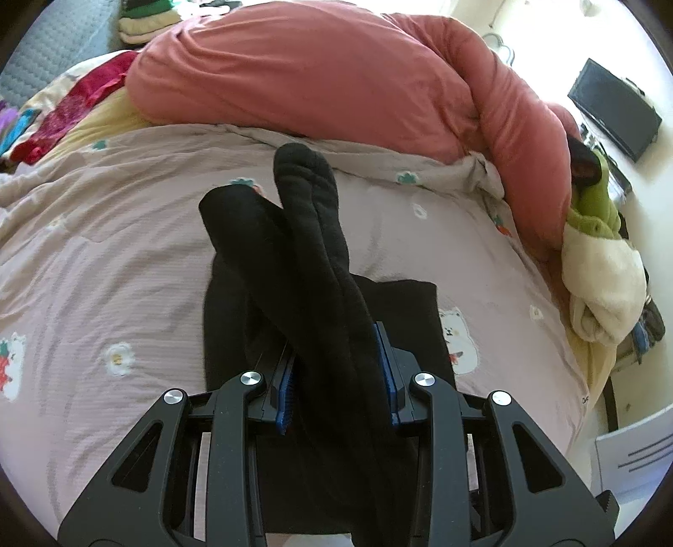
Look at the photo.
Need depth of the point at x=121, y=288 from the camera. In meters, please. Leave out the unit. 0.211
Please determine how far apart the point at x=345, y=76 and the point at x=246, y=181 are. In meters, please. Leave out the unit. 0.220
is the point at x=463, y=102 closer than 0.6 m to the camera
Reply YES or NO. YES.
Not the pixel distance, the real one: how far is the point at x=323, y=321 from the point at x=121, y=288 in meters? Leave out the unit. 0.258
distance camera the point at x=323, y=321
In meters, please. Leave out the unit. 0.094
Pick the nearer of the point at x=542, y=343 and the point at x=156, y=212. point at x=156, y=212
Depth estimate for the point at x=246, y=181, please. In meters, please. Leave out the unit. 0.346
